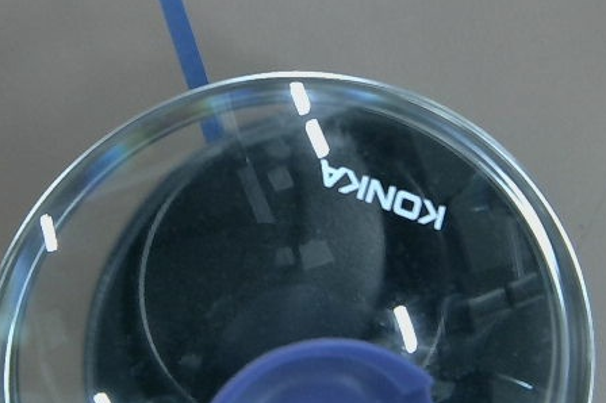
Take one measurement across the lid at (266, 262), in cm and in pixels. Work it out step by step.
Actual size ≈ 18.8 cm
Edge pixels: (3, 262), (575, 262)
Size in pixels = 575 − 3 = 572 px
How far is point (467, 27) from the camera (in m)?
0.31
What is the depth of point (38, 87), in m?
0.28
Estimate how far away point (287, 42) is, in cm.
30.0
